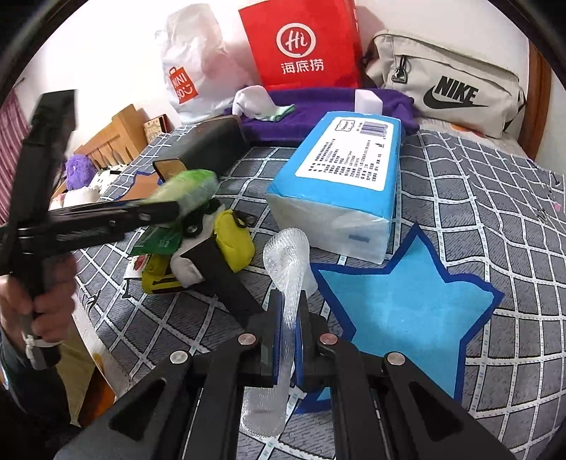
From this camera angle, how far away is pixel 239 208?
0.752 ft

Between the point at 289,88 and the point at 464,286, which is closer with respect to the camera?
the point at 464,286

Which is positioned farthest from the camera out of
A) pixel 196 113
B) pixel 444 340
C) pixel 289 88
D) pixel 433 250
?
pixel 196 113

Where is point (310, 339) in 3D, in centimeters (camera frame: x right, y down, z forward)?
(0.9, 3.8, 7.7)

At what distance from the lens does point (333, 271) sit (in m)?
0.161

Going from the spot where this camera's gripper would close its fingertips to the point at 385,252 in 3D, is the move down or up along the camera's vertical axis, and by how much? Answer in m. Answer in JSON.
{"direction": "up", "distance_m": 0.028}

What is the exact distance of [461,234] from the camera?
0.148 metres

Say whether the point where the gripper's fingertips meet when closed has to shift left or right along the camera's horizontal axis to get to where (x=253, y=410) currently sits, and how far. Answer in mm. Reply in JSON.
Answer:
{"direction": "left", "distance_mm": 21}

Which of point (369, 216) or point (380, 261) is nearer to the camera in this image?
point (369, 216)

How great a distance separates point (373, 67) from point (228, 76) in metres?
0.321

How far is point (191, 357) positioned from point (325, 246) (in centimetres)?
13.0

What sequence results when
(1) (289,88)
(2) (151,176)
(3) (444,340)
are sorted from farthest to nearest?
(1) (289,88), (2) (151,176), (3) (444,340)

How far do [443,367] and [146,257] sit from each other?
26.8 centimetres

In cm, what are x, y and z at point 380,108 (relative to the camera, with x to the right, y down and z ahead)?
(13.2, -18.8, 24.8)

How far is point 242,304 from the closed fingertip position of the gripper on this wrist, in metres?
0.037

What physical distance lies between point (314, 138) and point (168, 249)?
6.48 inches

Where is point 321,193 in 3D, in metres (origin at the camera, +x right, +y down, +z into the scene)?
(0.021, -0.031, 0.137)

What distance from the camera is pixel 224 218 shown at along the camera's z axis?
182 millimetres

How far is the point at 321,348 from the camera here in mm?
72

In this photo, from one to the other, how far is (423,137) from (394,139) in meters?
0.157

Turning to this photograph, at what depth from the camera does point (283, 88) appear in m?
0.410

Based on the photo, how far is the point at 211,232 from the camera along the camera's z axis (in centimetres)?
18.4

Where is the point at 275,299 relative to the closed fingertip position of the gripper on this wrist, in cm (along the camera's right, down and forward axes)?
(-0.7, -0.7, -2.2)

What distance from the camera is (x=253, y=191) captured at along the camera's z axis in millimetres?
240

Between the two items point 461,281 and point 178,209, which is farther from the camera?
point 178,209

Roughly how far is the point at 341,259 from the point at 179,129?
21.90 inches

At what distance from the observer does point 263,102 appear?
35.4 centimetres
